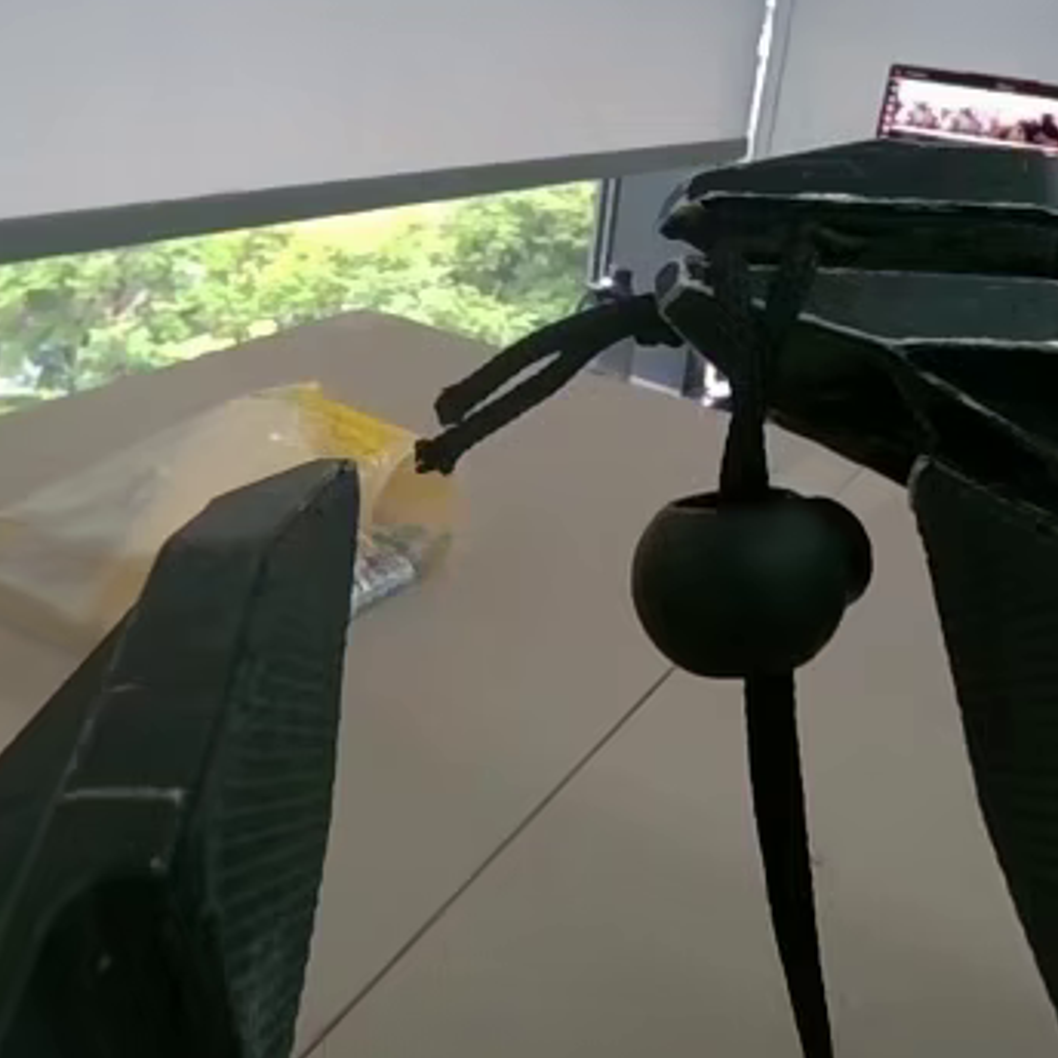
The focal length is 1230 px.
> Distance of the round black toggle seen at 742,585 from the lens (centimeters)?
10.2
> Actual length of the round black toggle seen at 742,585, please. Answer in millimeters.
22
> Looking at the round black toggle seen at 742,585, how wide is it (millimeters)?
15
